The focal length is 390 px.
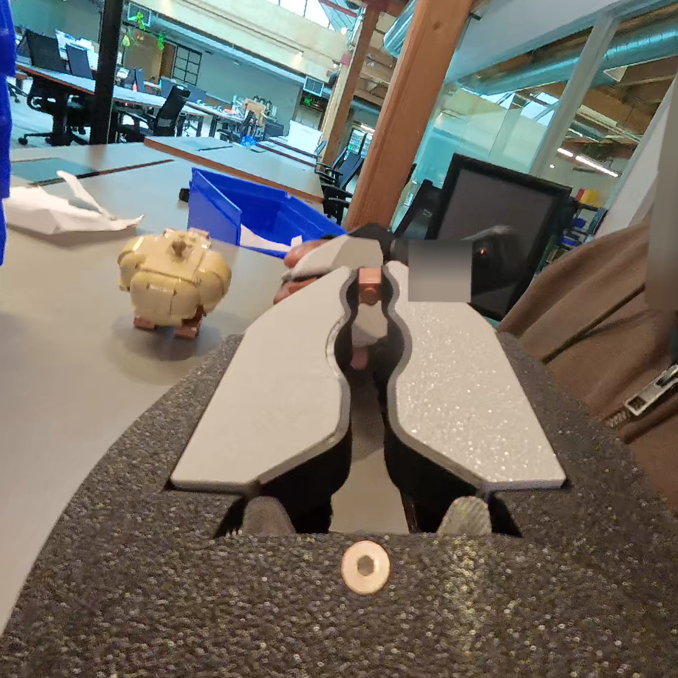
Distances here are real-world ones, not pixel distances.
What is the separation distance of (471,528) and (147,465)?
0.173ft

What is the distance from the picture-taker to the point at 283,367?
0.088 m

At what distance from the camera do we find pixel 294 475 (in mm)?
70

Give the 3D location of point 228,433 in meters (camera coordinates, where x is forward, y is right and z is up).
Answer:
(0.075, -0.020, -0.016)

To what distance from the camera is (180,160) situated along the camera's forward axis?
153.8cm

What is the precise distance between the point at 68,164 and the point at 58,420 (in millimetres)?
993

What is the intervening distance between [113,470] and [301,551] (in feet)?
0.120

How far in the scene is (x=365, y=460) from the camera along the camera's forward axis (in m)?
0.283

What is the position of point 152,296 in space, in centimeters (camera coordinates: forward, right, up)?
(29.2, -13.2, 3.3)

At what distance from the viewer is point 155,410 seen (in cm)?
8.1

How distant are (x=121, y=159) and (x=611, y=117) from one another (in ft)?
17.054

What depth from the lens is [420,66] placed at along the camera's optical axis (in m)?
1.416

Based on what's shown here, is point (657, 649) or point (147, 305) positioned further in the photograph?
point (147, 305)

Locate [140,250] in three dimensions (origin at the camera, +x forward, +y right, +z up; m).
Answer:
(0.302, -0.147, 0.069)

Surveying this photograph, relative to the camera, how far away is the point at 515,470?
66 millimetres

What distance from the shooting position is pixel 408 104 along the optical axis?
4.848 feet

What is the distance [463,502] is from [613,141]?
228.74 inches

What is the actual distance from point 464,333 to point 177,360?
0.270m

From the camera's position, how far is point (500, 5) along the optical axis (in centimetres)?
384.2

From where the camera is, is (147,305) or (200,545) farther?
(147,305)
